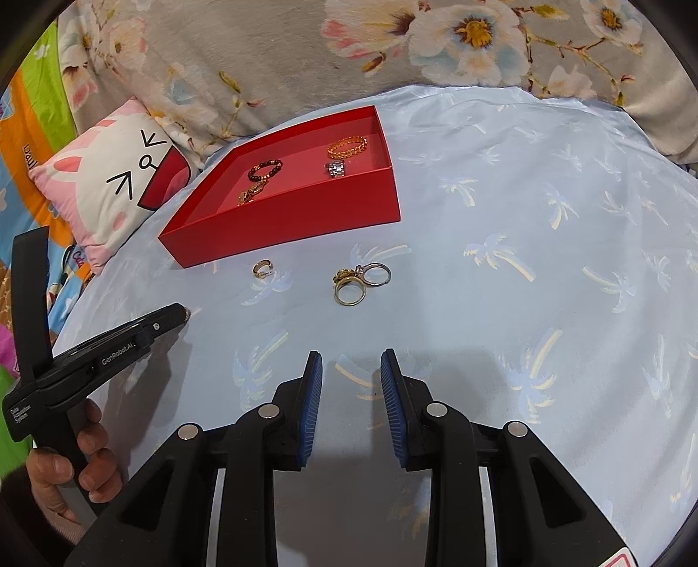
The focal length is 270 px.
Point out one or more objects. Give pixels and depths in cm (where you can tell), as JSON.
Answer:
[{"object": "hoop", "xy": [263, 268]}, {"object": "rings", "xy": [358, 281]}, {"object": "red tray", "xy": [288, 218], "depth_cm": 21.3}]

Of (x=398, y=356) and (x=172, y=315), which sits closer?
(x=398, y=356)

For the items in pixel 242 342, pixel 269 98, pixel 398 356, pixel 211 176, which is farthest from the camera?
pixel 269 98

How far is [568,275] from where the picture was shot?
139 millimetres

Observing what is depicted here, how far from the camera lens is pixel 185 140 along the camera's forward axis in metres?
0.512

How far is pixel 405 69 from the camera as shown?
1.173 feet

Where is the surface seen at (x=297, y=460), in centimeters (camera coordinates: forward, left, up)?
(6.3, 1.5, -4.6)

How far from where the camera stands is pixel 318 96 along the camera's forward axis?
0.432 metres

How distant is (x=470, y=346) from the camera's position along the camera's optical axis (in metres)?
0.133

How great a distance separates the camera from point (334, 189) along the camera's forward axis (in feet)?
0.629

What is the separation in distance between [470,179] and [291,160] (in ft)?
0.870

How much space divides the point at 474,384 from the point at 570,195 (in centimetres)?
21.0

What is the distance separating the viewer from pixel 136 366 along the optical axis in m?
0.186

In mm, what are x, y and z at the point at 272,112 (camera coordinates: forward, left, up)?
(460, 166, 382)

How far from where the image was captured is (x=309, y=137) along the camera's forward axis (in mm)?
365

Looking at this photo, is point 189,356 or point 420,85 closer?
point 189,356

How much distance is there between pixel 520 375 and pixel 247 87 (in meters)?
0.621

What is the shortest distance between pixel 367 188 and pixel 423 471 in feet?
0.604
